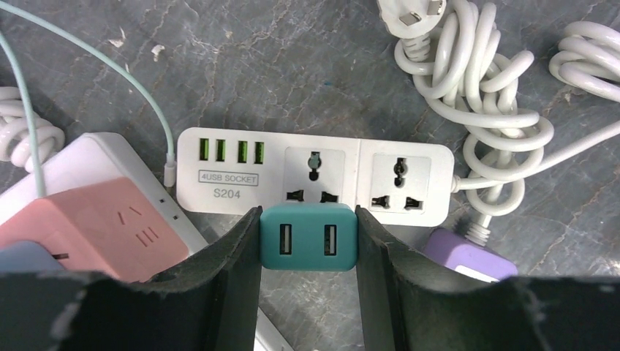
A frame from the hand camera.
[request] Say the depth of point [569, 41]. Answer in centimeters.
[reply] About 18.9cm
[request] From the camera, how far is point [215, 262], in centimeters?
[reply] About 8.5cm
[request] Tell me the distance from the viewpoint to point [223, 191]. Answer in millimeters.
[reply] About 181mm
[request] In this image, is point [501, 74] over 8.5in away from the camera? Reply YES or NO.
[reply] NO
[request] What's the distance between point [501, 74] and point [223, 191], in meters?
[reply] About 0.167m
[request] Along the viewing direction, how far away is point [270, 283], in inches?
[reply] About 8.8in
